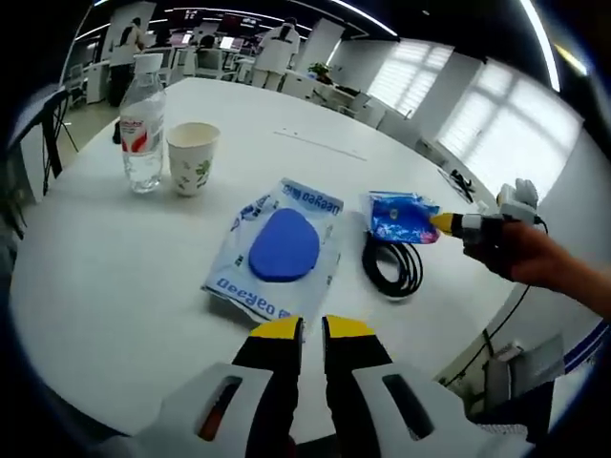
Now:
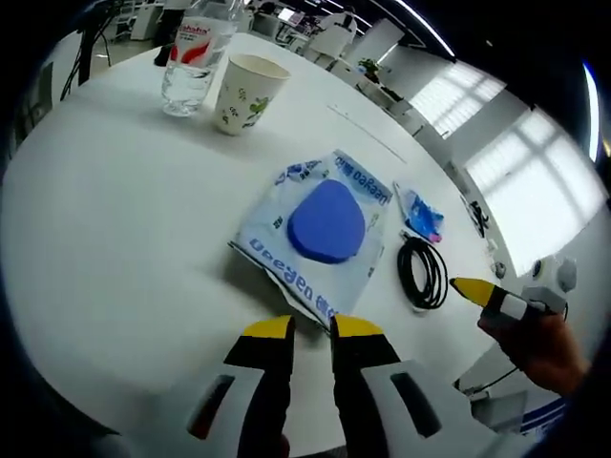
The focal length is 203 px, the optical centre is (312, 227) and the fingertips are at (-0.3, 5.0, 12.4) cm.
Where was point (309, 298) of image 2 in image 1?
[271, 313]
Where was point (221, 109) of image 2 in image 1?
[174, 179]
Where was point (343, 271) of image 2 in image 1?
[302, 285]
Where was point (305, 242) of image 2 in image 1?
[263, 270]
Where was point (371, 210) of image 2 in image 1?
[324, 223]
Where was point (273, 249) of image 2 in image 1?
[237, 282]
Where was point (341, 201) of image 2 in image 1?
[293, 225]
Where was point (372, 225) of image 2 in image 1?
[328, 236]
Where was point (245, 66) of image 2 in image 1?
[180, 143]
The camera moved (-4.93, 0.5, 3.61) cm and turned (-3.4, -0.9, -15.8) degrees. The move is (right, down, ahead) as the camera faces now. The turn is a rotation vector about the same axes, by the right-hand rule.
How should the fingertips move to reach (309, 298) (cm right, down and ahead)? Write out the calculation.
Match in image 1: (271, 313)
Lens distortion: too large to triangulate
Depth ≈ 13.2 cm
Right of the camera ≈ -0.2 cm
Down from the camera ≈ 4.8 cm
From the fingertips = (right, down, depth) − fingertips = (-0.2, 4.8, 13.2) − (-0.3, 5.0, 12.4) = (0.1, -0.2, 0.8) cm
Between the fingers? maybe
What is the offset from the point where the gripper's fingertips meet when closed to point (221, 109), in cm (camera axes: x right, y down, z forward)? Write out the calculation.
Match in image 1: (174, 179)
Lens distortion: too large to triangulate
Depth ≈ 16.5 cm
Right of the camera ≈ -9.3 cm
Down from the camera ≈ -12.1 cm
From the fingertips = (right, down, depth) − fingertips = (-9.3, -12.1, 16.5) − (-0.3, 5.0, 12.4) = (-9.0, -17.1, 4.1) cm
Between the fingers? no
